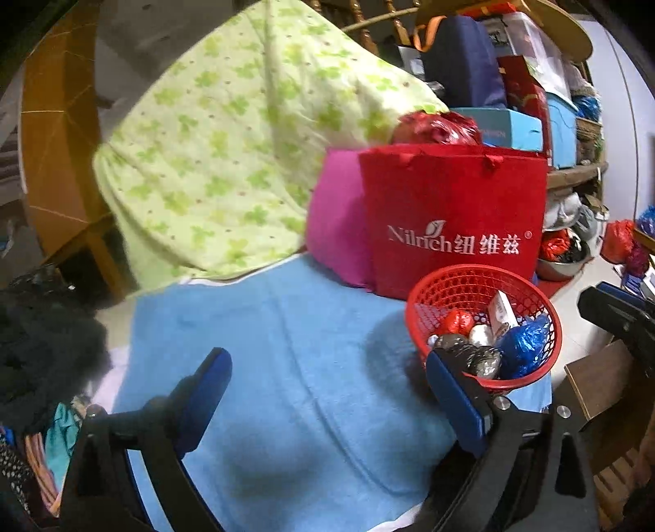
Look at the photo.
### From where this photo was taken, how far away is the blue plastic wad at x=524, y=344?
~20.9 cm

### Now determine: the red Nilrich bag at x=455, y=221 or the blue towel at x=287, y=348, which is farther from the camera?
The blue towel

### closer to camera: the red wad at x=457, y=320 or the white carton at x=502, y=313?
The white carton

